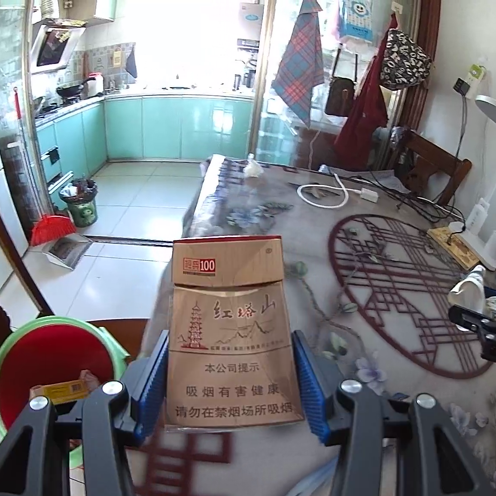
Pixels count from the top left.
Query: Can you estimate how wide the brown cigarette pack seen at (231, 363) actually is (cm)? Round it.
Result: 5 centimetres, roughly.
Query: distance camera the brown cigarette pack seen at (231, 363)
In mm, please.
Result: Depth: 102 millimetres.
